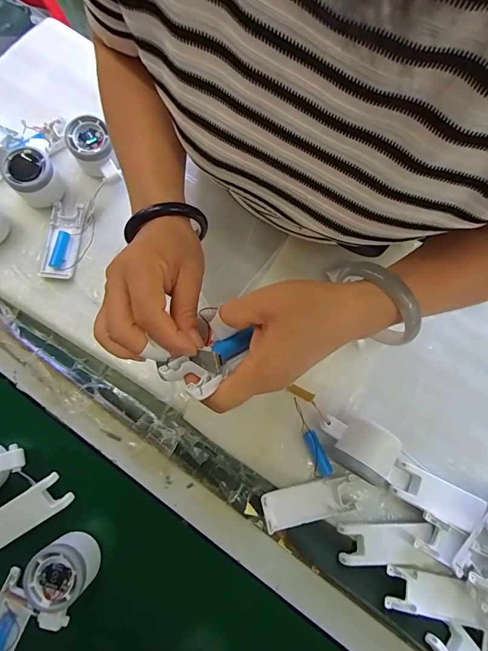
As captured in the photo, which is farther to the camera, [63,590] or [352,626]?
[352,626]

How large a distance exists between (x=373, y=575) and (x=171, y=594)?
0.880 feet

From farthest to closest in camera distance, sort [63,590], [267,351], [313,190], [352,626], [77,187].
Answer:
[77,187]
[352,626]
[63,590]
[313,190]
[267,351]

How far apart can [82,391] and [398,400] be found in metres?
0.378

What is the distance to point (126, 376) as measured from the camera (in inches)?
17.62

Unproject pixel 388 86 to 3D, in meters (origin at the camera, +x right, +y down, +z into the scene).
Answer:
(0.075, -0.124, 0.194)

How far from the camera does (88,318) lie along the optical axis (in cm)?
47.0

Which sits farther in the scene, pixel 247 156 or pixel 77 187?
pixel 77 187

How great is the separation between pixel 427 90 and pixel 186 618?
58.2 centimetres

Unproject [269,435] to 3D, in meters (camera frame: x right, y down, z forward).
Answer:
(0.030, 0.129, 0.438)

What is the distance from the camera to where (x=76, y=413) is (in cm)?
44.3

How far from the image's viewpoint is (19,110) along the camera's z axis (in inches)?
21.18

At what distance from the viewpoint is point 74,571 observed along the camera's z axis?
370 millimetres

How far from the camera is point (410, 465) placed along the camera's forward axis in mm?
420

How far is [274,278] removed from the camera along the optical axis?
0.476m

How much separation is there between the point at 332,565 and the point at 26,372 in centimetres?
40.8

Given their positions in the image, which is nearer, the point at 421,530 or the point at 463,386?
the point at 421,530

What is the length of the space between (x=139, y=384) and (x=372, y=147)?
34.7 centimetres

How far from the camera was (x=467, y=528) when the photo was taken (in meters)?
0.397

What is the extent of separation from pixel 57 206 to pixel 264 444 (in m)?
0.403

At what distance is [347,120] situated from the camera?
22.2 centimetres

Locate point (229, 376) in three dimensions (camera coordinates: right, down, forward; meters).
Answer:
(-0.010, 0.034, 0.249)

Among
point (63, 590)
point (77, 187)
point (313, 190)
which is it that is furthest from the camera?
point (77, 187)
